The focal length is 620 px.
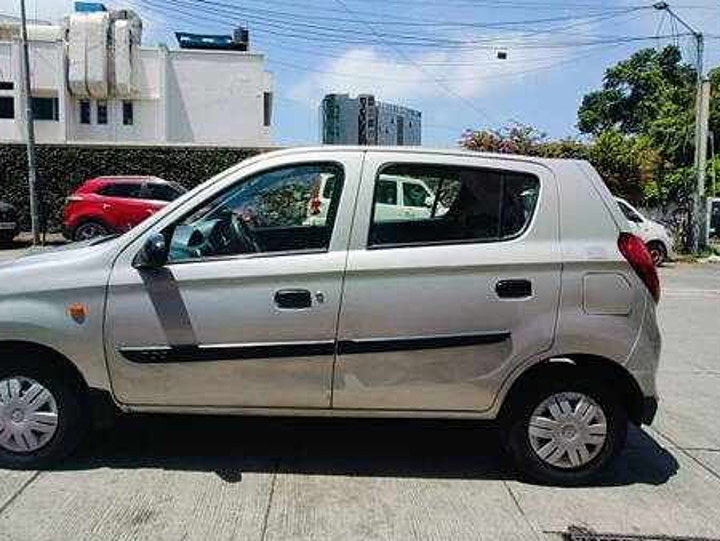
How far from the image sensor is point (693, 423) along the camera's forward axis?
4.72m

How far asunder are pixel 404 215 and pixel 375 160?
344 millimetres

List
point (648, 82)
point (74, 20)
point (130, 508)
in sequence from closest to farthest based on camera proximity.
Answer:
point (130, 508)
point (74, 20)
point (648, 82)

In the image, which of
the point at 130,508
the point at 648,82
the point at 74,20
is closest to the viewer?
the point at 130,508

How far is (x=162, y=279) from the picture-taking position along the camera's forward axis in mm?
3202

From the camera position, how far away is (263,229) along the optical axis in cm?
350

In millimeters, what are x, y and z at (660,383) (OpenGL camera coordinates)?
(2581, -961, -5662)

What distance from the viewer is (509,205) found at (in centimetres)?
342

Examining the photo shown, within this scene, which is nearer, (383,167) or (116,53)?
(383,167)

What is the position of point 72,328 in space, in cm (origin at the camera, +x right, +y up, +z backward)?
(-151, -31, -322)

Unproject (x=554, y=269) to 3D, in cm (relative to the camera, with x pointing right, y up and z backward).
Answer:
(100, 1, -332)

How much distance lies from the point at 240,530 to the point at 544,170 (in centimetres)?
242

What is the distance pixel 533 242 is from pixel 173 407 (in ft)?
6.92

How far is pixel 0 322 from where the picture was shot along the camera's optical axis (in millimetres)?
3207

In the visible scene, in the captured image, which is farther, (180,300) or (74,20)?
(74,20)

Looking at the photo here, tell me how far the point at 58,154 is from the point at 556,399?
678 inches

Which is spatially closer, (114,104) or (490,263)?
(490,263)

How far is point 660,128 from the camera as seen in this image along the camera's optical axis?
1522 inches

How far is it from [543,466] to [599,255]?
1.17m

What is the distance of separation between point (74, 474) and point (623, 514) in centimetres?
285

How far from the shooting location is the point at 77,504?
121 inches

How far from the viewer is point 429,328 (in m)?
3.27

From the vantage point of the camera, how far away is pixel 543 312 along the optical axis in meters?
3.32
